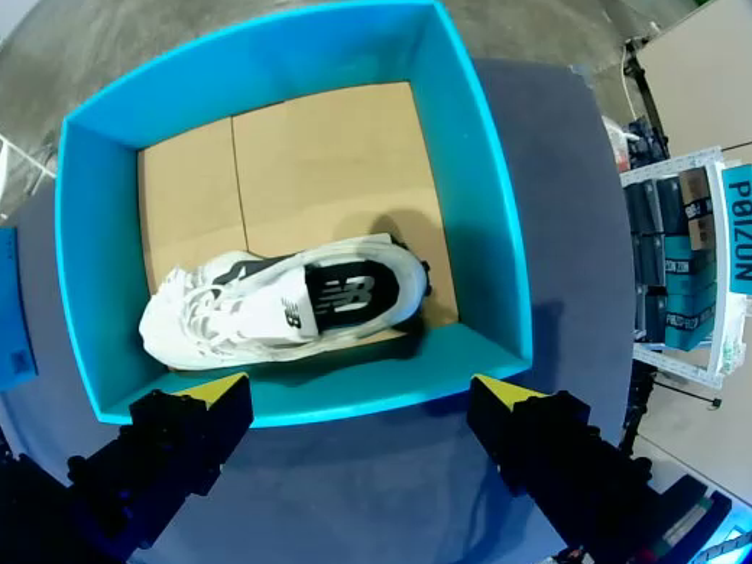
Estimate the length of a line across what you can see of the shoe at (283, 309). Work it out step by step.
Actual span ≈ 7.9 cm
Opposite edges: (277, 258), (290, 359)
Apparent span = √((290 - 277)² + (359 - 258)²) = 102 px
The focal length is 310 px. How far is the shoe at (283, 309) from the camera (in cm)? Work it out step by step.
Depth = focal length × actual span / apparent span = 310 × 7.9 / 102 = 24.0 cm
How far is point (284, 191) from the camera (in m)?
0.311
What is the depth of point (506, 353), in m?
0.204
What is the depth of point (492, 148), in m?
0.181
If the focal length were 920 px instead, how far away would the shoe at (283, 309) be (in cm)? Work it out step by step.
Depth = focal length × actual span / apparent span = 920 × 7.9 / 102 = 71.3 cm
